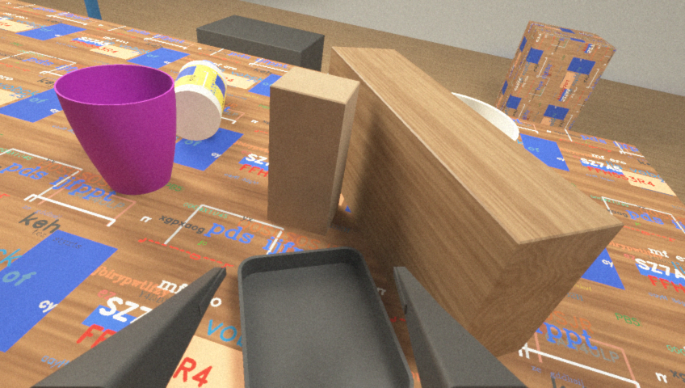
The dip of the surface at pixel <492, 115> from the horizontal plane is 87°.
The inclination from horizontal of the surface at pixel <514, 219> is 0°.
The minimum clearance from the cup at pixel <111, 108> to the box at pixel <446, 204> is 5 inches.
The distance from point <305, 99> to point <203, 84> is 7 inches.
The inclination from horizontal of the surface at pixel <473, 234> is 90°.
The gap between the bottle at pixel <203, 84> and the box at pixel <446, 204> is 4 inches.
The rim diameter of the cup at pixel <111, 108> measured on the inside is 3 inches.
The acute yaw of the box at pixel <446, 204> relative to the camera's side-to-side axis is 71°.
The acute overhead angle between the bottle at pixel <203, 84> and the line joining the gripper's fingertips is 80°.
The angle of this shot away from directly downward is 53°.
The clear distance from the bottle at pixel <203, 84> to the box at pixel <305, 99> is 4 inches.
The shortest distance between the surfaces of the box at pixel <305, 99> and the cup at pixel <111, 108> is 3 inches.
